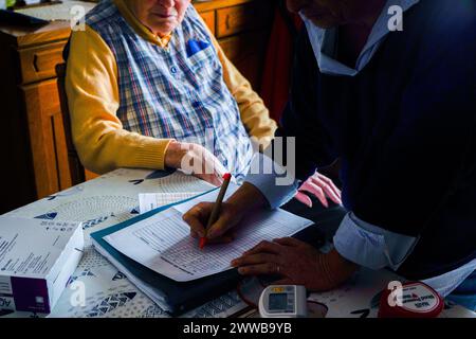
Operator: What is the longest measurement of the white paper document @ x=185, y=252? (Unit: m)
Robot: Approximately 0.33 metres
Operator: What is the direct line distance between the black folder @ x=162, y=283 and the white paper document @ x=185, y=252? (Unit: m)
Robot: Approximately 0.10 metres
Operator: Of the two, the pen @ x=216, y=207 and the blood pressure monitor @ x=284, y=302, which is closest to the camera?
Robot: The blood pressure monitor
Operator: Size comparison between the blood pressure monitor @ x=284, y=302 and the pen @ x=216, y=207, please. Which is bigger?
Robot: The pen
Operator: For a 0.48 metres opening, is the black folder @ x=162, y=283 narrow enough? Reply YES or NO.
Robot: YES
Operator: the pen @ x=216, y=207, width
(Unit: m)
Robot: Approximately 0.01 metres
